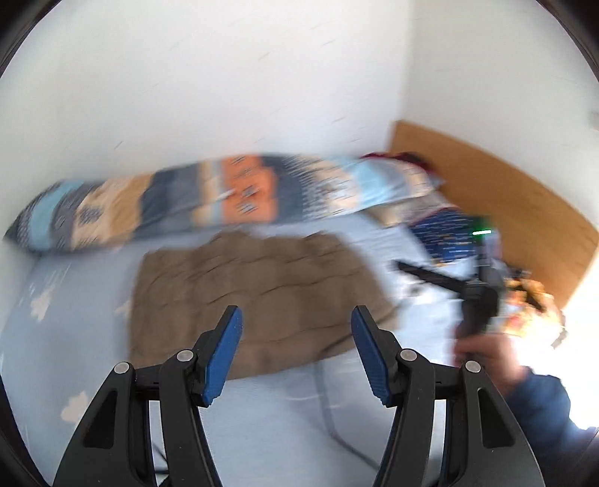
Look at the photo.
### What is the true 3D distance from the brown quilted jacket located at [258, 295] to the spot at [339, 362]? Measure in centimetres. Roughly is fine. Say it as you would aloud.
Nineteen centimetres

### Distance between the spot at [325, 90] and the spot at [282, 265] please
Measure in centimetres. Roughly is fine. Say it as you would aloud.
One hundred centimetres

### Is the brown quilted jacket located at [258, 295] more in the foreground than the spot at [453, 209]?
Yes

